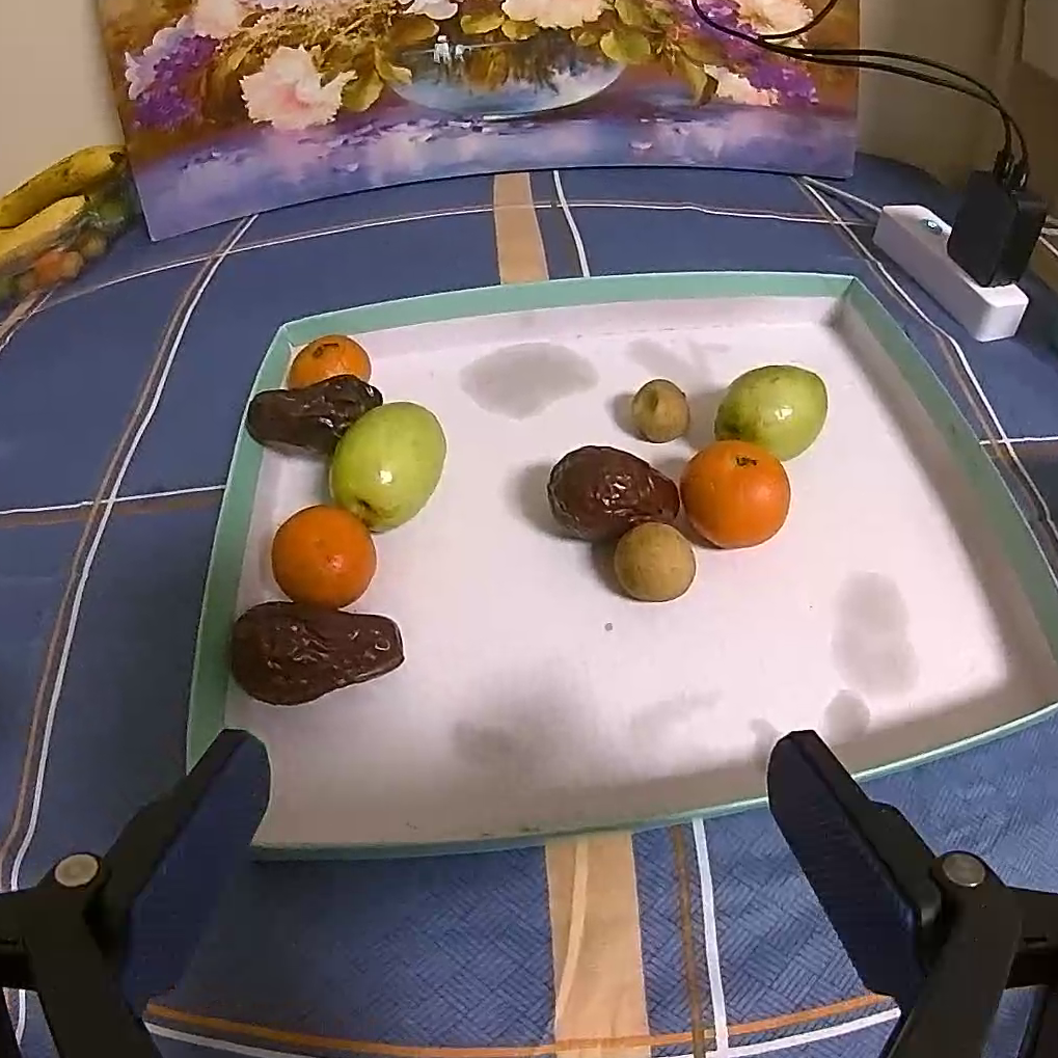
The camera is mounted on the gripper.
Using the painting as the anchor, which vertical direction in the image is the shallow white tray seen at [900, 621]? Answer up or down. down
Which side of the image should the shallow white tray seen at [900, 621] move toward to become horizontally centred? left
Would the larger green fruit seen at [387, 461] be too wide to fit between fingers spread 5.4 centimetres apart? No.
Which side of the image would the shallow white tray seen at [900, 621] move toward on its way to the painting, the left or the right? left
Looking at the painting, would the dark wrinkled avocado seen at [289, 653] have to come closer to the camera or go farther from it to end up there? farther
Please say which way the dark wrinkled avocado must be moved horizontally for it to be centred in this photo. right
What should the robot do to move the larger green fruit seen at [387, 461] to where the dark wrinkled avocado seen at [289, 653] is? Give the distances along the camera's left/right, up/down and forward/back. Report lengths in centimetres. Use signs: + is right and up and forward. [-2.5, -6.1, -3.0]
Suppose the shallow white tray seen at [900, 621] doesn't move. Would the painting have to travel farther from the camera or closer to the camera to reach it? closer
